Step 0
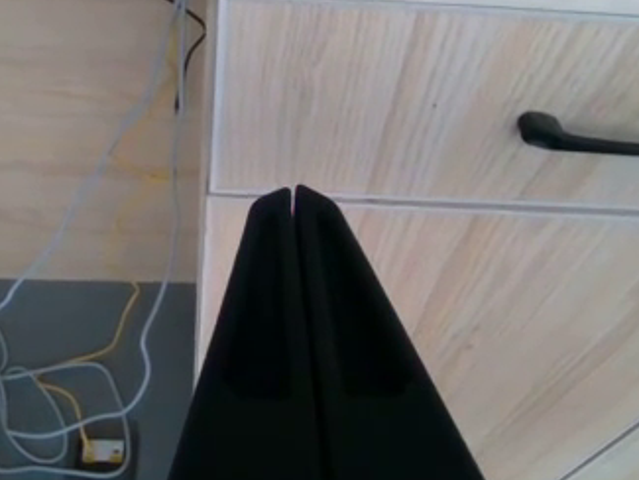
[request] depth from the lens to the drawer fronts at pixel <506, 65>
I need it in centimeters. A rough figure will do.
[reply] 32 cm
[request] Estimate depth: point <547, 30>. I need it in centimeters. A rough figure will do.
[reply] 31 cm
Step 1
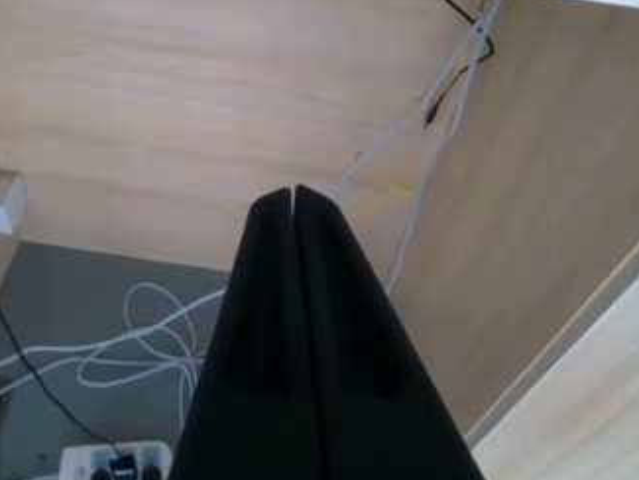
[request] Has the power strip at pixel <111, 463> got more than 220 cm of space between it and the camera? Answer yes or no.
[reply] no
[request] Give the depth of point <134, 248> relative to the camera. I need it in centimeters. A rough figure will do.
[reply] 120 cm
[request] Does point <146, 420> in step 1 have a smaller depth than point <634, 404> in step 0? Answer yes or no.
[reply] no
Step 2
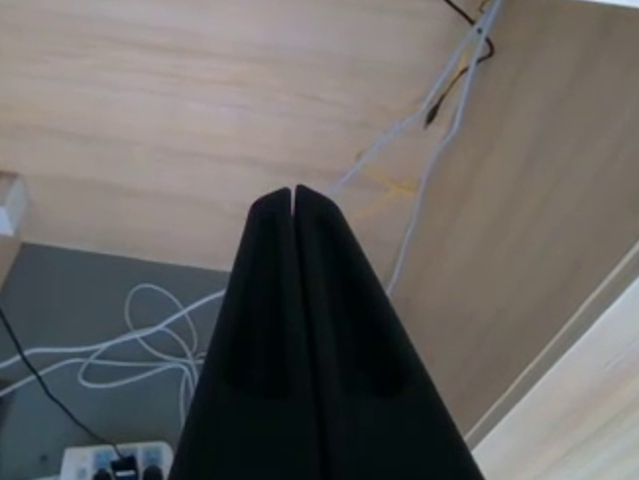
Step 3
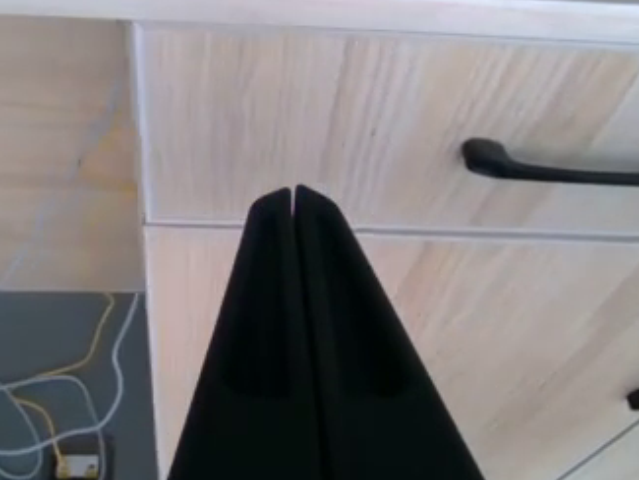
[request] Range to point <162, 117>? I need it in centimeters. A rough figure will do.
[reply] 29 cm
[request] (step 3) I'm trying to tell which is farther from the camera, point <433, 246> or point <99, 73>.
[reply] point <99, 73>
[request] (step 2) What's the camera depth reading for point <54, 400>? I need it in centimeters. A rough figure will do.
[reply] 104 cm
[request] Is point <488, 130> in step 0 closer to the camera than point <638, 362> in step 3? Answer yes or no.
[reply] yes
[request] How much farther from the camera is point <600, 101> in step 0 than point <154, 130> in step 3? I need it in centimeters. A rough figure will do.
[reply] 5 cm
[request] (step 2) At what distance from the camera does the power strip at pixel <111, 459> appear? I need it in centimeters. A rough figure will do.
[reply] 99 cm
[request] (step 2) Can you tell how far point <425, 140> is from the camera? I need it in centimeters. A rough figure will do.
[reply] 97 cm
